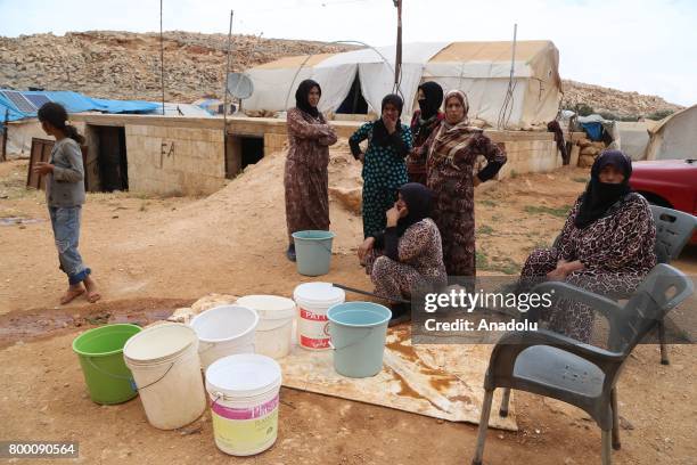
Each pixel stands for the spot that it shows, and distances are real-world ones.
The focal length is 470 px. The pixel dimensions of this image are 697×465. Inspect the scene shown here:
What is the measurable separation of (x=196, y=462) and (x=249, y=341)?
58 cm

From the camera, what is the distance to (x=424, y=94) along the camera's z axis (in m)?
3.62

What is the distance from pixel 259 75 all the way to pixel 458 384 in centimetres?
1484

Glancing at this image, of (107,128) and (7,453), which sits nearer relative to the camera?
(7,453)

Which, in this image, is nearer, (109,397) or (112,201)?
(109,397)

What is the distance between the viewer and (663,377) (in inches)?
106

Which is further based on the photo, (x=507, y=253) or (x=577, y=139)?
(x=577, y=139)

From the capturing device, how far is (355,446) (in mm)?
2047

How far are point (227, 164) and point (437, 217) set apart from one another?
5875mm

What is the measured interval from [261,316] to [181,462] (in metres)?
0.87

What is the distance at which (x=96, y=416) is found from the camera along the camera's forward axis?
7.28ft

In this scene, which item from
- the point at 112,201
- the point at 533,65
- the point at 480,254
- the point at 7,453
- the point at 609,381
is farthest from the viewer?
the point at 533,65

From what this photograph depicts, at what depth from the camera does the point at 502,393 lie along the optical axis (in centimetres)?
236

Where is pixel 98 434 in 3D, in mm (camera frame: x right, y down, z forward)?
(-1117, 903, 2098)

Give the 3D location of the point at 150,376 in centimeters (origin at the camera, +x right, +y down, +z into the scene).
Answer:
(-84, 61, 200)

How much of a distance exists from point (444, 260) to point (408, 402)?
1446 mm

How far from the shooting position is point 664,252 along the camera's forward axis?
2871 mm

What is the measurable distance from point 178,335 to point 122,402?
44 cm

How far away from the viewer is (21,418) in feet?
7.23

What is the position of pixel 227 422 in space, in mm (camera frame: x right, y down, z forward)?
(-487, 761, 1883)

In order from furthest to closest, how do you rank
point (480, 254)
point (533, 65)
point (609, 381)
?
point (533, 65) > point (480, 254) > point (609, 381)

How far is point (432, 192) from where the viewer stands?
344cm

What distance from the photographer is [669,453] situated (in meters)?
2.09
